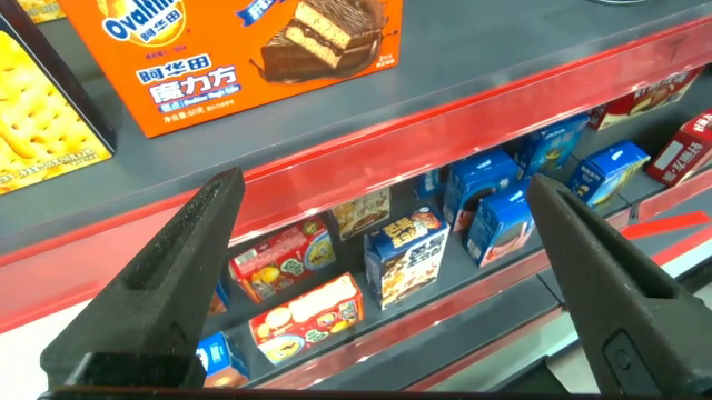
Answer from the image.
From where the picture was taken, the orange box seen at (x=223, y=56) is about 8 in away.
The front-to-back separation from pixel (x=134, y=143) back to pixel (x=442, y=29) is 3 in.
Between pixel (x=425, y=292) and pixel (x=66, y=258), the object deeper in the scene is pixel (x=425, y=292).
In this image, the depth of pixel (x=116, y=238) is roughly 7 in.
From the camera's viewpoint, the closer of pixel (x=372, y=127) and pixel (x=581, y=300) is pixel (x=581, y=300).
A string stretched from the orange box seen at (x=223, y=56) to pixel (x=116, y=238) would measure 4 in.
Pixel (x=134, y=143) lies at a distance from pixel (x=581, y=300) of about 9 in.
